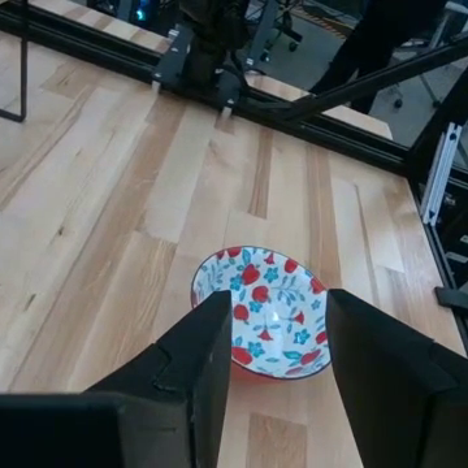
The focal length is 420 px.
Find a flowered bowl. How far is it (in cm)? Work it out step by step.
Position in the image: (277, 293)
Edges: (260, 247), (260, 373)
Apparent size = 373 - 247 = 126 px
Physical size ≈ 10.3 cm
Depth = focal length × physical size / apparent size = 420 × 10.3 / 126 = 34.3 cm
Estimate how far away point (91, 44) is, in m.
0.608
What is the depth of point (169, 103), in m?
0.594
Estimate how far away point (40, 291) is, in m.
0.326
